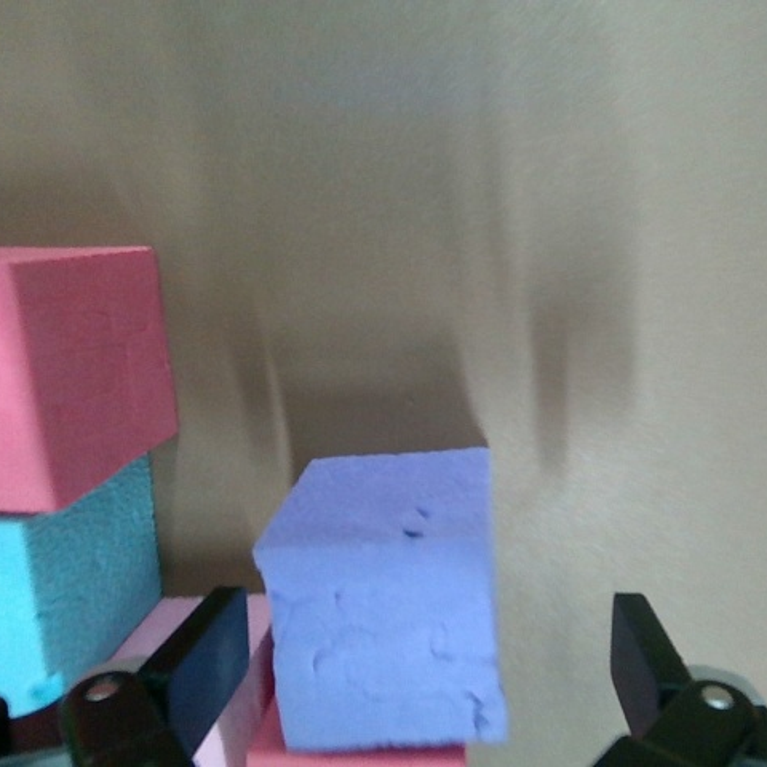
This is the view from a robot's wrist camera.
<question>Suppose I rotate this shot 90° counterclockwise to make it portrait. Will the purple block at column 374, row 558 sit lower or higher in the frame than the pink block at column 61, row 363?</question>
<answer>higher</answer>
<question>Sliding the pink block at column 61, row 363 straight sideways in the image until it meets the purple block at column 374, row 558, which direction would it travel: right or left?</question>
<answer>right</answer>
